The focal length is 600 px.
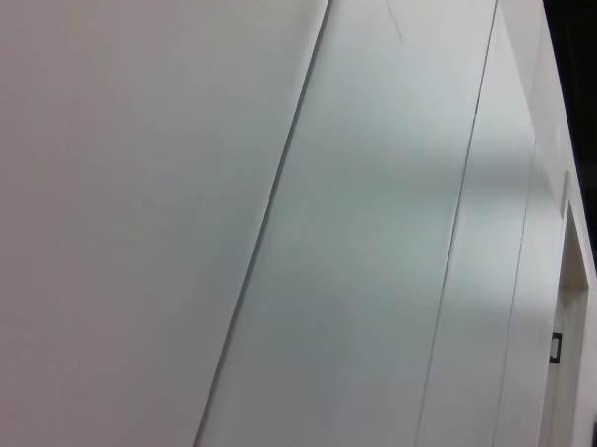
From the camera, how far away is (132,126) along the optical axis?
298 mm

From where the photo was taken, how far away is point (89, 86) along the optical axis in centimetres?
27.7

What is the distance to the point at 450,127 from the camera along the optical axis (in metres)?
0.71

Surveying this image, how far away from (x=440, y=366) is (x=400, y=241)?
7.83 inches

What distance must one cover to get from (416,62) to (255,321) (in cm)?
34.7

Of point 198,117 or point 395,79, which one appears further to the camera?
point 395,79

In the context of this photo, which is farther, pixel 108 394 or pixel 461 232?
pixel 461 232

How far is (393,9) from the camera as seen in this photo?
55.4cm

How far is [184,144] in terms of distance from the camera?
32.9cm

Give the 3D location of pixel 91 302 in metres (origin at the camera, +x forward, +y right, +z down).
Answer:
(0.281, -0.097, 0.037)

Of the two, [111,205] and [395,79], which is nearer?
[111,205]

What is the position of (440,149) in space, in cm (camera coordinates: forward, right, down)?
(67.7, 15.9, -8.3)

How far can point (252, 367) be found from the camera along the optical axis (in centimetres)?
38.5

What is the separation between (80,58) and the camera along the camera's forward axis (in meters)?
0.27

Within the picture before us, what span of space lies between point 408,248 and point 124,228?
1.214 feet

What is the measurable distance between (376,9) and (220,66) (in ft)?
0.73

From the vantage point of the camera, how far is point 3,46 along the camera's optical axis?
0.24m

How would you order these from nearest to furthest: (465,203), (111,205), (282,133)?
(111,205) → (282,133) → (465,203)

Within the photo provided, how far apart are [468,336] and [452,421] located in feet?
0.37

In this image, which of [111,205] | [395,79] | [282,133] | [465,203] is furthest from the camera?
[465,203]

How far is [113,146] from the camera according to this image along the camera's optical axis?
0.29 m

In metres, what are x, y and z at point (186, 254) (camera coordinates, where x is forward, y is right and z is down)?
(0.333, -0.062, 0.018)

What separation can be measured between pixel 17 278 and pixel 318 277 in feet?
0.79
